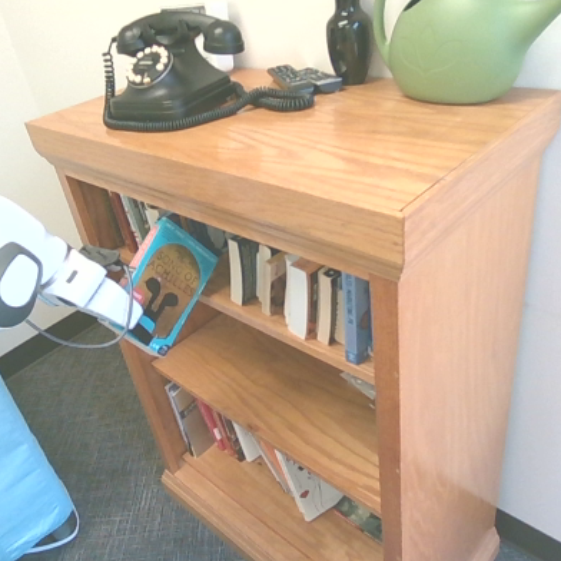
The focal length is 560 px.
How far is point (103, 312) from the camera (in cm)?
77.6
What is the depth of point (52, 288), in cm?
77.9
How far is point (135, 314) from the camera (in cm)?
80.7
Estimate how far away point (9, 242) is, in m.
0.71
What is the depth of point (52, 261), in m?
0.77
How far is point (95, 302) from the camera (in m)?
0.77
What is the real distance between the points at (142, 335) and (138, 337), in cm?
0.9
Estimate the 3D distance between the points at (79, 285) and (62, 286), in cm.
2.8
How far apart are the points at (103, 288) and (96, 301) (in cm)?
2.0
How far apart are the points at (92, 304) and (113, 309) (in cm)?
3.0
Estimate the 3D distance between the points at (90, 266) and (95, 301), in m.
0.05
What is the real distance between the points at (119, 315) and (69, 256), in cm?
10.8
